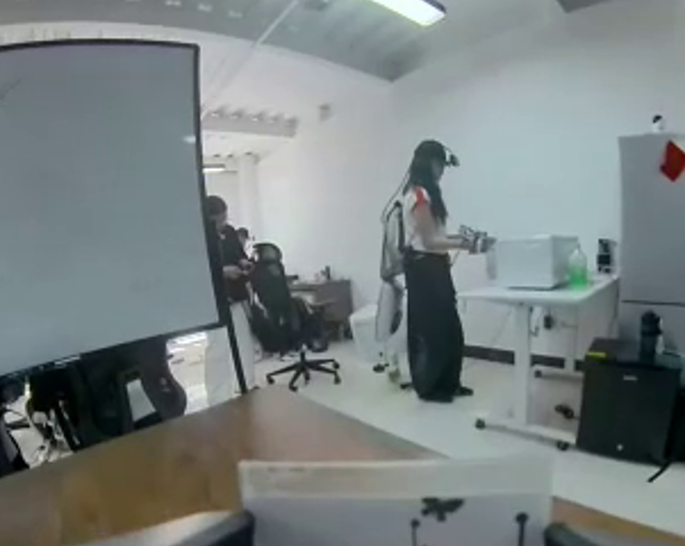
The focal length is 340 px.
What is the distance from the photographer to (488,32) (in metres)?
2.46

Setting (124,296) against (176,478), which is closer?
(176,478)

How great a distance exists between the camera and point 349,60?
3.06 m

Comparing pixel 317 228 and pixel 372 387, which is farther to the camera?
pixel 317 228

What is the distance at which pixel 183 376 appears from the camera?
11.106 feet

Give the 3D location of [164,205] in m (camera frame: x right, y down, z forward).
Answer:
(-0.513, -0.205, 0.983)

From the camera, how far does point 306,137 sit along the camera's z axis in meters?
4.57

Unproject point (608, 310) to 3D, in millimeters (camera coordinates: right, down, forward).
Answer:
(1740, 180, 1857)

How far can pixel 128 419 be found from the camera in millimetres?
1192

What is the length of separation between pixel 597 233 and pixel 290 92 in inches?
134.92

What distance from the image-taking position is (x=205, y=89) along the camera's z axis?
339.9cm

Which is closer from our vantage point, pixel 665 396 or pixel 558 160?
pixel 665 396

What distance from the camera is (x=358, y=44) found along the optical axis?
9.760ft

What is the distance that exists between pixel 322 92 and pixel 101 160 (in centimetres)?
350.3

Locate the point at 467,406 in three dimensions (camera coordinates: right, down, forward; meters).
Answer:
(0.775, 0.817, 1.928)

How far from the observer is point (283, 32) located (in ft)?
8.85

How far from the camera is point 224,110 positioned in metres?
4.12

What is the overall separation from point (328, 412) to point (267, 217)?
5.24 metres

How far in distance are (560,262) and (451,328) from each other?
31.32 inches

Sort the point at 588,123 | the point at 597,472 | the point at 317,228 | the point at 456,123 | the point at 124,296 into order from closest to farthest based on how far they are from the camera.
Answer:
1. the point at 124,296
2. the point at 597,472
3. the point at 588,123
4. the point at 456,123
5. the point at 317,228

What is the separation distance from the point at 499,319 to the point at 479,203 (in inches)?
37.86

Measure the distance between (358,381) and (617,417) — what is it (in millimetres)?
1907

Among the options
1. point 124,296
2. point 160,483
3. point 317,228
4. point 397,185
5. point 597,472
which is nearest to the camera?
point 160,483
